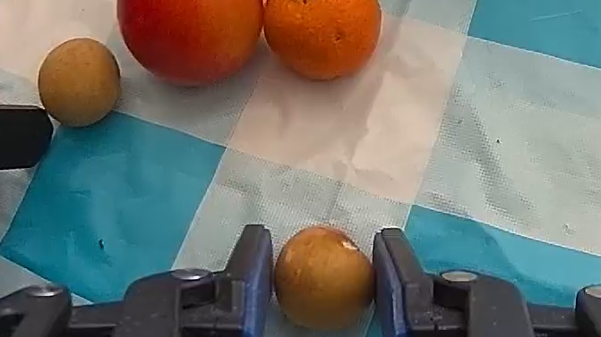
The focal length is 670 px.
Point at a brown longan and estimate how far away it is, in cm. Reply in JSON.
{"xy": [322, 277], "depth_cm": 13.1}
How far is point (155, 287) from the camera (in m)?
0.092
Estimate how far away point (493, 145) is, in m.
0.180
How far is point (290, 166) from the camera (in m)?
0.184
